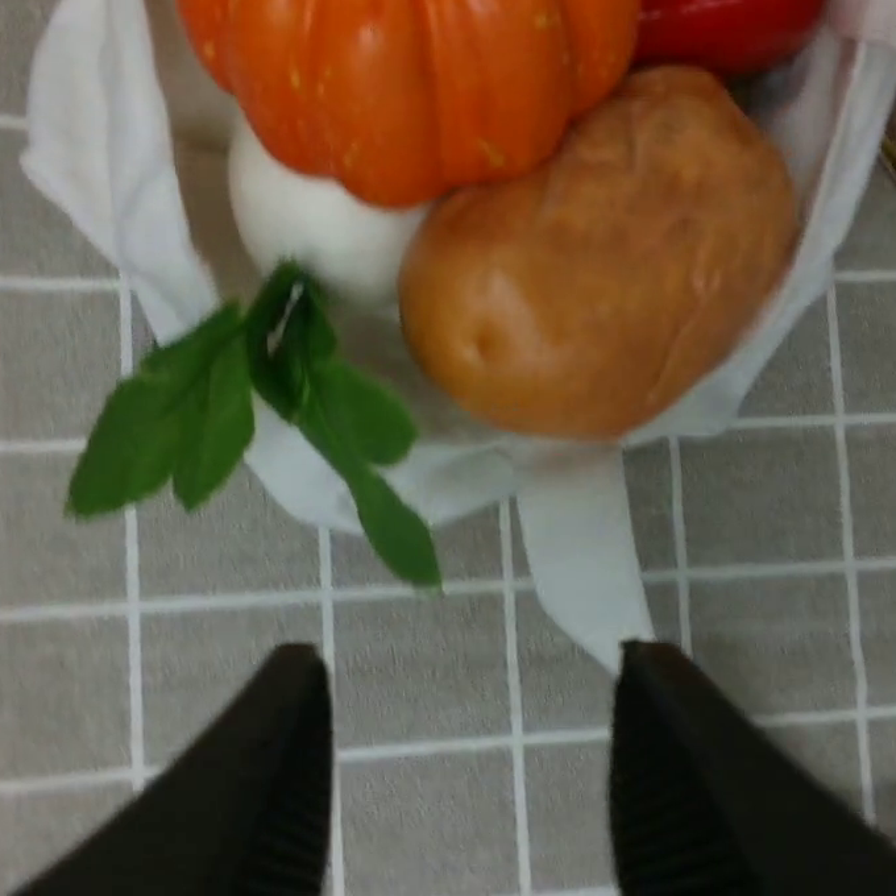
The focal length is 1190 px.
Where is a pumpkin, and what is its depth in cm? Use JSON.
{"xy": [411, 61], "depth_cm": 19.1}
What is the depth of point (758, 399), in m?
0.329
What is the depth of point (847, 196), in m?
0.278
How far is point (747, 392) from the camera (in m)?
0.328
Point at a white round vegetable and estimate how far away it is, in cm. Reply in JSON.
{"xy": [306, 222], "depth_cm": 23.9}
